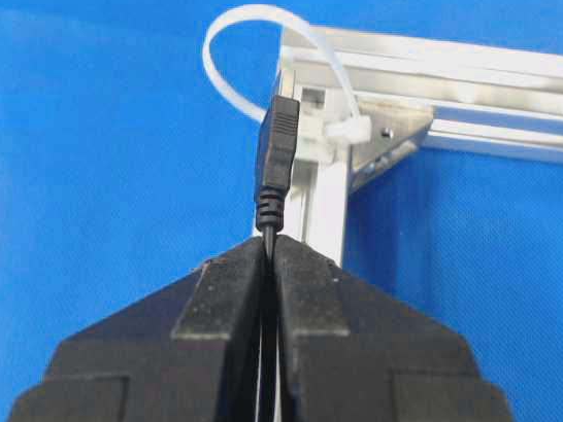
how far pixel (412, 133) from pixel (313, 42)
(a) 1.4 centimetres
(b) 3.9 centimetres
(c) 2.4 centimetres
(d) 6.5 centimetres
d

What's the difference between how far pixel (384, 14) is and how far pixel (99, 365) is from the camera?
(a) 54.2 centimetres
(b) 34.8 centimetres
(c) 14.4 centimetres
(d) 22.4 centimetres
d

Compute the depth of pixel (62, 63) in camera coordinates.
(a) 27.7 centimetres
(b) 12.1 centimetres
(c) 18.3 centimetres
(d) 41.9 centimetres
a

